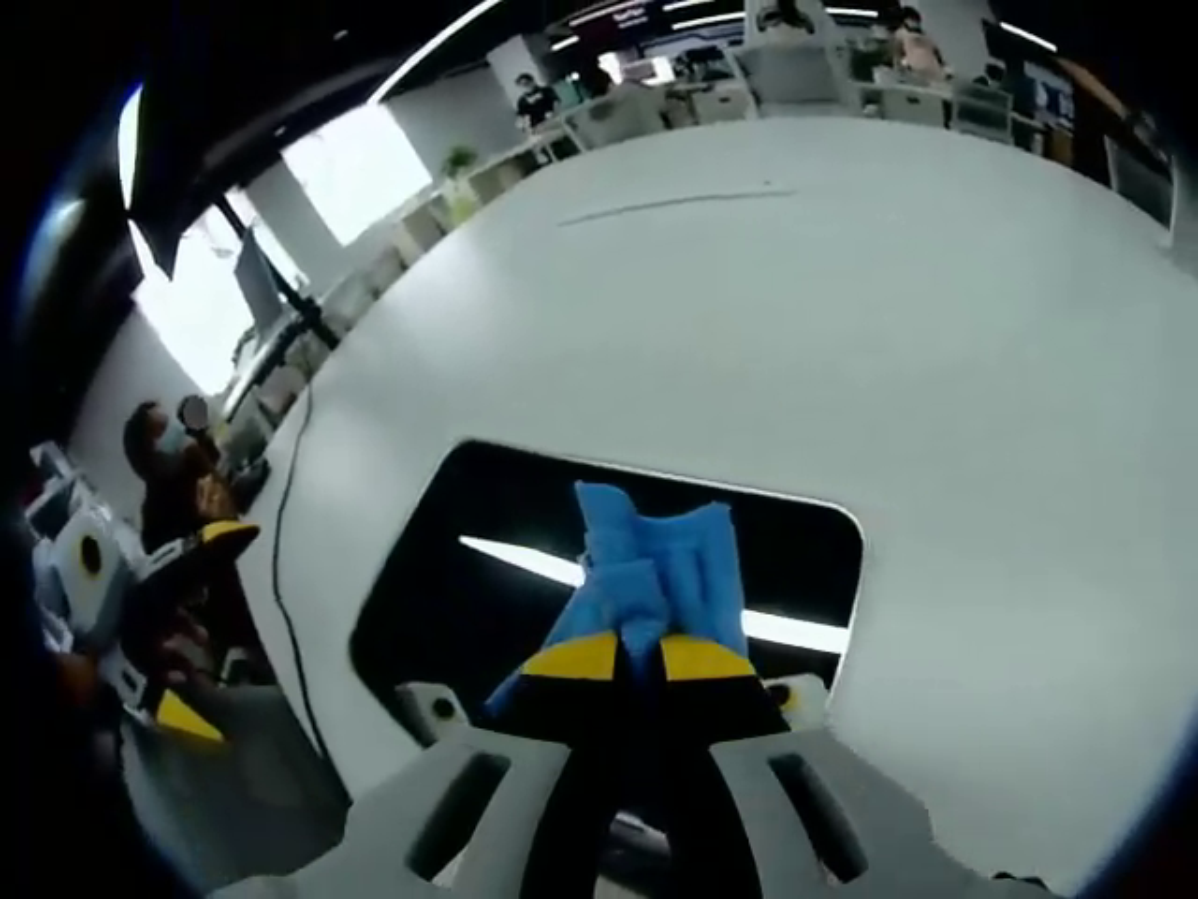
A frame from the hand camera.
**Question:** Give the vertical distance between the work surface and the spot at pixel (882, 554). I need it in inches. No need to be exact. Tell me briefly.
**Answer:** Its height is 0 in.

